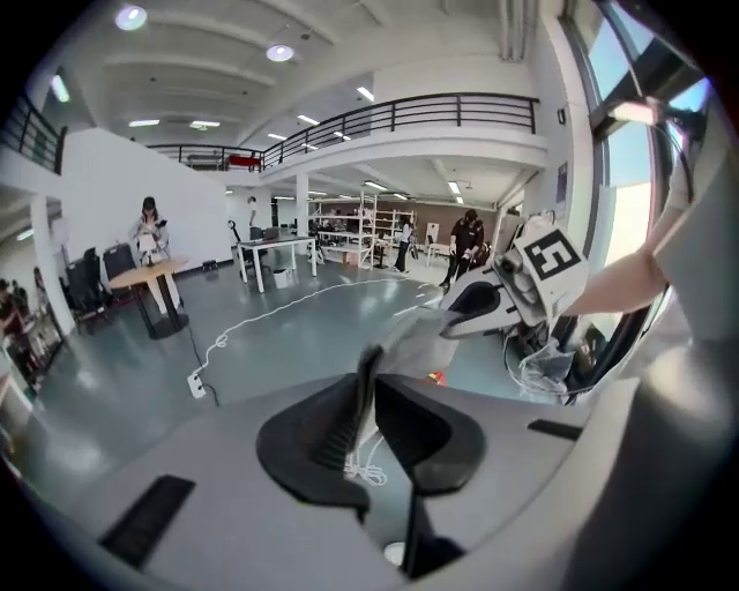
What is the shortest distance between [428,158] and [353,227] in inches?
92.36

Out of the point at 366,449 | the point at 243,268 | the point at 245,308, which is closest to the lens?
the point at 366,449

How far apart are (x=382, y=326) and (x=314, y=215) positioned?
385.3 centimetres

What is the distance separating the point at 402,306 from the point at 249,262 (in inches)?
126.90

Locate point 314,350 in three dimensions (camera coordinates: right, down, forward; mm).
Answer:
(-487, 517, 1509)

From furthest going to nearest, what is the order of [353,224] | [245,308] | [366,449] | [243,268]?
[353,224]
[243,268]
[245,308]
[366,449]

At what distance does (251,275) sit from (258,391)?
285.4 centimetres

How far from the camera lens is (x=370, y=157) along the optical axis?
3.017 m

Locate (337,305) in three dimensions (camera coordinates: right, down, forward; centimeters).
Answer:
(-41.3, 15.9, 233.2)

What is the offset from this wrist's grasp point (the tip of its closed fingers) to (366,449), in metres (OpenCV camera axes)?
(-0.017, 0.790, 0.647)

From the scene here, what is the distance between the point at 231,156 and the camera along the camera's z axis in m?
3.931

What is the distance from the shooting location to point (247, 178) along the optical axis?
461.9cm

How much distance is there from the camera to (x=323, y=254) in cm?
449.6

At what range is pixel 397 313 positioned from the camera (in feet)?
7.362

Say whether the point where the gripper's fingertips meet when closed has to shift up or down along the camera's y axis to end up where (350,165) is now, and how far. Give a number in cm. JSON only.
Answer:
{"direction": "up", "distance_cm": 302.5}

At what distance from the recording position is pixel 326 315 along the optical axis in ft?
6.801

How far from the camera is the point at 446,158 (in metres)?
2.614

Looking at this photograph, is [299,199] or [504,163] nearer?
[504,163]

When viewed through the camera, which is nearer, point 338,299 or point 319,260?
point 338,299

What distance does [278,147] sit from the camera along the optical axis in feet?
14.049

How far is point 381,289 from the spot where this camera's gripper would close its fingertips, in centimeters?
292.0

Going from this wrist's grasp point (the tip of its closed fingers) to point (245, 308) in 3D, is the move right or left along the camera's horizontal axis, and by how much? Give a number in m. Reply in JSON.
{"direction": "left", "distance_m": 1.625}

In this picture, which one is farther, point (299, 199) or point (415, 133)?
point (299, 199)

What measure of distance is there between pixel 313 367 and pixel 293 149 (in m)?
5.878

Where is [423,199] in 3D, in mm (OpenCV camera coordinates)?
(1836, -3170, 5293)

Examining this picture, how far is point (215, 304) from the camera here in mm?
2031

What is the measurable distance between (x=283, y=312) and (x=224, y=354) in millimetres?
880
